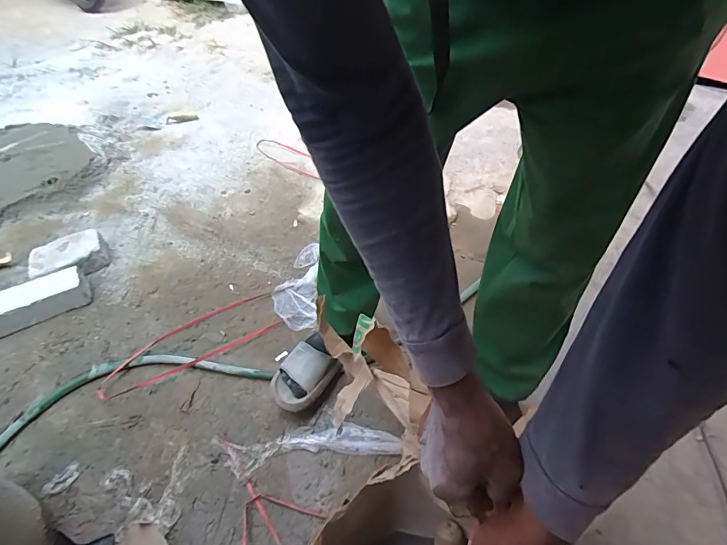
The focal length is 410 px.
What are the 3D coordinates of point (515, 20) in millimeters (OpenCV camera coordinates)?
(177, -295, 490)

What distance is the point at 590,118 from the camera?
19.56 inches

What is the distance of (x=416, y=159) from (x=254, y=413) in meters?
0.811

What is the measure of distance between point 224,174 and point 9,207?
0.824 m

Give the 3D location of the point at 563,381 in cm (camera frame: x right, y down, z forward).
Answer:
(14.5, 7.9, 30.6)

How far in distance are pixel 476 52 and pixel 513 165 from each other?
3.824ft

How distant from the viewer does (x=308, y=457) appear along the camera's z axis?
0.887 m

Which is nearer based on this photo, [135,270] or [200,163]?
[135,270]

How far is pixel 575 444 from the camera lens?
29.3 centimetres

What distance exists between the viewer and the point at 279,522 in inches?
31.83

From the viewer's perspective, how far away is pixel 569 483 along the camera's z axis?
11.95 inches

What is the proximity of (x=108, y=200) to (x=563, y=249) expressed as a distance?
162.5 centimetres

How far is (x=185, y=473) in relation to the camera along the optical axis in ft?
2.860

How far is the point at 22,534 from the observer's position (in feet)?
2.347

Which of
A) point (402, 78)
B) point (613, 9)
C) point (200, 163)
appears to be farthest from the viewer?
point (200, 163)

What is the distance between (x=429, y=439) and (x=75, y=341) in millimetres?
1106

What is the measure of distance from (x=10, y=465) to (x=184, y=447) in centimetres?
39.5

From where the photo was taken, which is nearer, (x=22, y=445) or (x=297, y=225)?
(x=22, y=445)

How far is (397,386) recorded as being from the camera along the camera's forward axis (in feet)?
1.811

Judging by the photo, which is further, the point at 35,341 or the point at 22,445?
the point at 35,341

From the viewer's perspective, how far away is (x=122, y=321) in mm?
1125

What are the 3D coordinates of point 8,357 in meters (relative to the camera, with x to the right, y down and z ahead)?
(-0.963, 0.230, 1.073)

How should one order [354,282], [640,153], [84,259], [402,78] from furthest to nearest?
[84,259] → [354,282] → [640,153] → [402,78]
